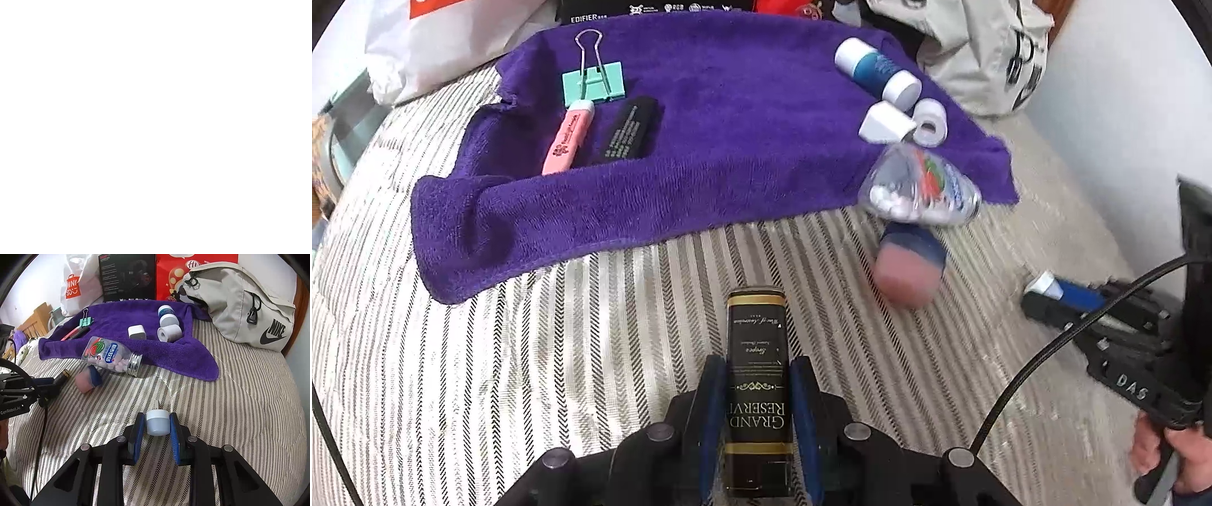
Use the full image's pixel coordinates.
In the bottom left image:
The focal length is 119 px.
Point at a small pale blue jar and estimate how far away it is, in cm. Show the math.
Pixel: (158, 425)
Opposite edges: (146, 418), (169, 418)
Size in pixels = 169 - 146 = 23 px
Physical size ~ 2.2 cm
Depth = focal length * physical size / size in pixels = 119 * 2.2 / 23 = 11.4 cm
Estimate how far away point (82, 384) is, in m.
0.14
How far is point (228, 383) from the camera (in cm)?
15.3
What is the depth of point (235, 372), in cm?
16.5
